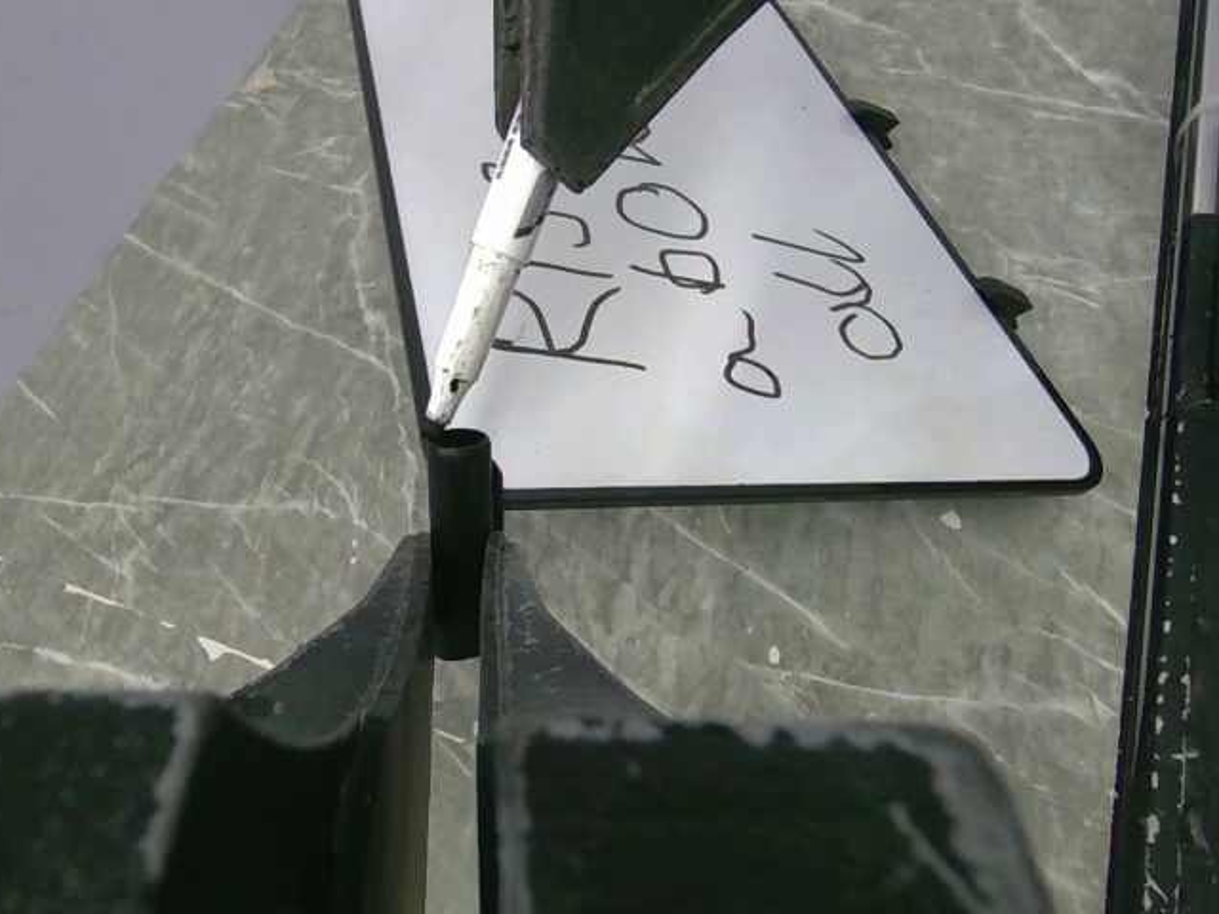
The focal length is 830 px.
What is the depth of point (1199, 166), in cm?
44.1
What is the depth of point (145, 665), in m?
0.464
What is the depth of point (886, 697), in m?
0.354
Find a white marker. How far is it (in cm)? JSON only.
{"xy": [524, 181], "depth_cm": 12.5}
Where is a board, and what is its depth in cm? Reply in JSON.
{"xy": [759, 353], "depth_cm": 32.9}
